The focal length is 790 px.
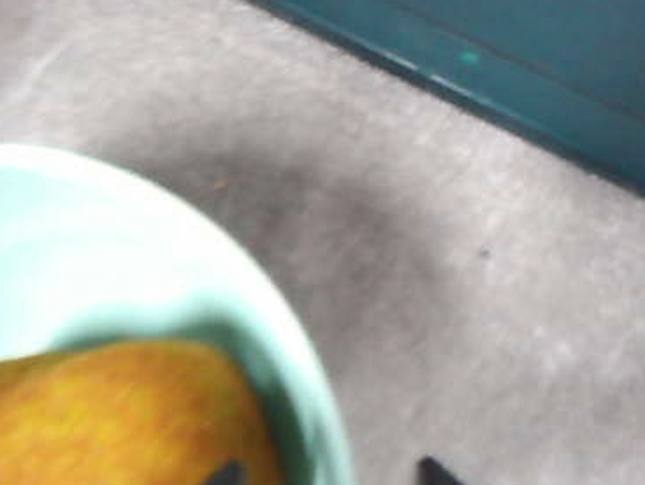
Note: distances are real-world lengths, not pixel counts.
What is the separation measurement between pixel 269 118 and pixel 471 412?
77 millimetres

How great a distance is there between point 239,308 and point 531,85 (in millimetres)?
75

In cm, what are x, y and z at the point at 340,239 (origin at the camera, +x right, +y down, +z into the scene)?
(0.4, -0.1, 17.1)

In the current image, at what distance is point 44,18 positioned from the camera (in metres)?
0.188

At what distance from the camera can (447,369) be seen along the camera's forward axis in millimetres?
163

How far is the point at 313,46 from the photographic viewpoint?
177 millimetres

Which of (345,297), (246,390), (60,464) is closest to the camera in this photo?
(60,464)

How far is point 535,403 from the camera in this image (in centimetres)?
16.0

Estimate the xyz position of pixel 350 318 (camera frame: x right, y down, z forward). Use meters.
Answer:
(0.006, 0.016, 0.168)

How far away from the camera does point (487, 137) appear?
169 millimetres

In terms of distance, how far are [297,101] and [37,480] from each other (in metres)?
0.095

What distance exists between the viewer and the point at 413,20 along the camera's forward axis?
17.0cm

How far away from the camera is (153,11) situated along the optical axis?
184mm

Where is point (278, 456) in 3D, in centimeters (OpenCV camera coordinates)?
(-0.8, 4.0, 14.6)

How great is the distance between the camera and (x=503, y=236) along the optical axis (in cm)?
16.5

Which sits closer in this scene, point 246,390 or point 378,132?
point 246,390

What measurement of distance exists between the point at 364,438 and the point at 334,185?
0.055 meters

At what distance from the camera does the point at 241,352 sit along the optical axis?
0.150 metres

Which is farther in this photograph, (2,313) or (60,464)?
(2,313)

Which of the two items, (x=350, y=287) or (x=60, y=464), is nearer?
(x=60, y=464)

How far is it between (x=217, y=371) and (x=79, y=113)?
3.03 inches

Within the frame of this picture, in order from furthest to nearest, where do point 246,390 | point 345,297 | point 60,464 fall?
point 345,297 > point 246,390 > point 60,464

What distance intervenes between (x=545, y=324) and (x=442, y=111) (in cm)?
5.0
